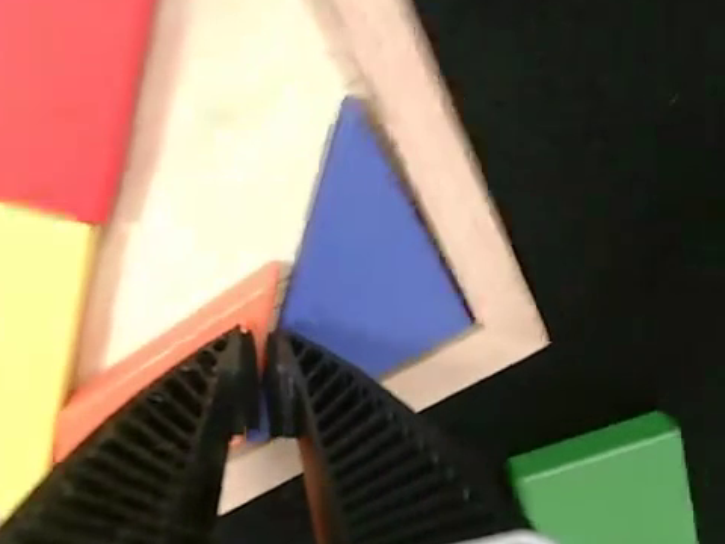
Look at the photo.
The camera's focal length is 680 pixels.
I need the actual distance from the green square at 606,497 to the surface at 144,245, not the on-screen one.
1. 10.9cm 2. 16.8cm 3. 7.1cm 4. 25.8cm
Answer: 1
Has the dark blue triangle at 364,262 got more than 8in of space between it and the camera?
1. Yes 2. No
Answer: 2
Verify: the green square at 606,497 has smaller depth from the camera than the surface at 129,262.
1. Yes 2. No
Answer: 2
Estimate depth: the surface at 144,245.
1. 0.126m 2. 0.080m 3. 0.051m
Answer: 1
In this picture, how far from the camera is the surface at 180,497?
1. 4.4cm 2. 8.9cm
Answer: 2
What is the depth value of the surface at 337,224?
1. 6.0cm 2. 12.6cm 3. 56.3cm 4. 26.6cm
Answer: 2
